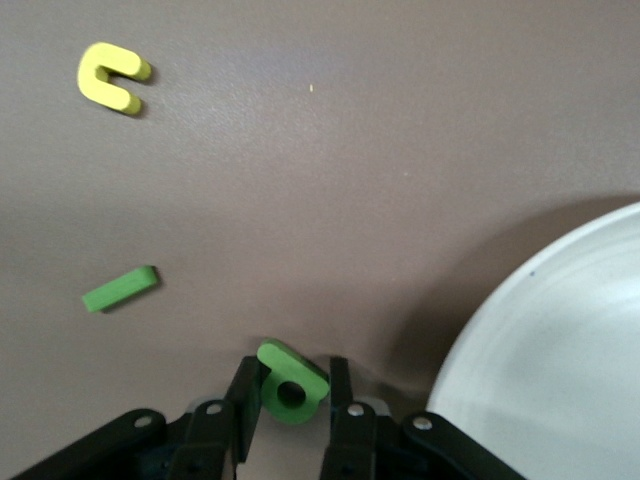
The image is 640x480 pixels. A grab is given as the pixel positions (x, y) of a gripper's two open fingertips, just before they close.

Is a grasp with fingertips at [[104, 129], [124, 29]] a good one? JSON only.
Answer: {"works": true}

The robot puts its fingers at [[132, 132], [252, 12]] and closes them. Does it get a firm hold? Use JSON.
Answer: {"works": false, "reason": "slips"}

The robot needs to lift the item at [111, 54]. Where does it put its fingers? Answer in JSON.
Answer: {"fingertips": [[67, 63], [168, 97]]}

